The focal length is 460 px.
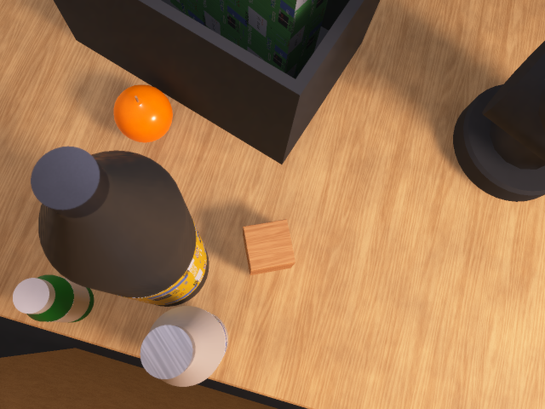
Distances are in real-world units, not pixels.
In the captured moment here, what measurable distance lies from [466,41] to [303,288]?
393 mm

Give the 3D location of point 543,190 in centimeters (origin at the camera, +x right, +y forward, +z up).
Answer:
(30.9, 52.2, 1.6)

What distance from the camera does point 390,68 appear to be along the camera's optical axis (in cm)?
58.9

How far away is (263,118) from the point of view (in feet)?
1.515

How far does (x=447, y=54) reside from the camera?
0.600 metres

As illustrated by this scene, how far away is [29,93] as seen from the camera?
54.7 cm

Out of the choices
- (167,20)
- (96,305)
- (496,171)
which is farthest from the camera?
(496,171)

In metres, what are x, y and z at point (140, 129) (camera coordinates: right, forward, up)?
(-0.143, 0.494, 0.081)

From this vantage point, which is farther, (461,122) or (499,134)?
(461,122)

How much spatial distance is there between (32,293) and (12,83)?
0.291m

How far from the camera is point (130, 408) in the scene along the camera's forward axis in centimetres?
80.1

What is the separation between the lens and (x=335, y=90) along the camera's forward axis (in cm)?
57.5

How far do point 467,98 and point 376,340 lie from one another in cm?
32.5

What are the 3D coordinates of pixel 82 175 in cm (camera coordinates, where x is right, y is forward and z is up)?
(-8.6, 20.7, 1.3)

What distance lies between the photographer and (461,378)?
49.6cm

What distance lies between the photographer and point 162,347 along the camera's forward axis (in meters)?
0.266

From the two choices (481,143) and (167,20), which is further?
(481,143)

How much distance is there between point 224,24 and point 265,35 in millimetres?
73

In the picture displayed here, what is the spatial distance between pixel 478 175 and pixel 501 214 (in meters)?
0.059

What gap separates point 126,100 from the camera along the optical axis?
491 millimetres

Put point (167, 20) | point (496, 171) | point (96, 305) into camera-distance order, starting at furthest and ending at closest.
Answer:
1. point (496, 171)
2. point (96, 305)
3. point (167, 20)

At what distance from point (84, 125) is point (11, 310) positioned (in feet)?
0.719
